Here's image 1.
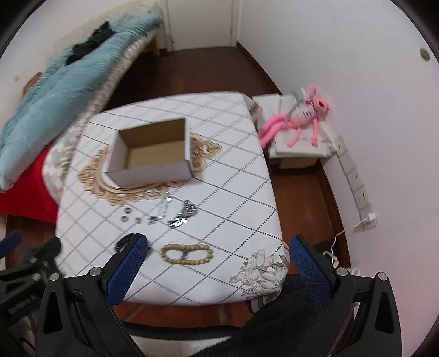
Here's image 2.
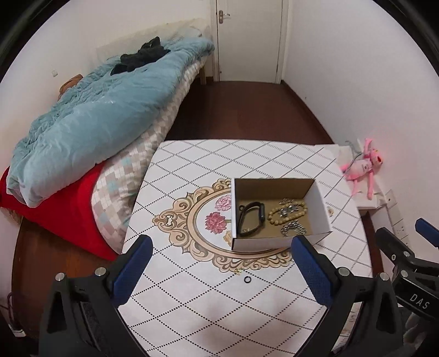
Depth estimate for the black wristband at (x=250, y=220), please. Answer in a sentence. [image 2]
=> The distance between the lens and the black wristband at (x=250, y=220) is 33.5 centimeters.
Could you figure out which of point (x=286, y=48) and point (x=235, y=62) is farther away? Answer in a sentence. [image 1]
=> Comparing point (x=235, y=62) and point (x=286, y=48), the more distant object is point (x=235, y=62).
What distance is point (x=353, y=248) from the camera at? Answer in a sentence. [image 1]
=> The camera sees point (x=353, y=248) at a depth of 57.4 centimeters.
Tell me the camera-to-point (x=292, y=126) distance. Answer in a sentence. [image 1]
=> The estimated depth of point (x=292, y=126) from the camera is 77.3 centimeters.
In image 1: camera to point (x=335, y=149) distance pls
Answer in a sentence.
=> The range from the camera to point (x=335, y=149) is 65.4 centimeters.
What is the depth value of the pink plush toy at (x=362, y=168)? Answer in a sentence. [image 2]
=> The z-distance from the camera to the pink plush toy at (x=362, y=168) is 64.0 centimeters.
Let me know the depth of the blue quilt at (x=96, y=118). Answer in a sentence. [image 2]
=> The camera sees the blue quilt at (x=96, y=118) at a depth of 34.1 centimeters.
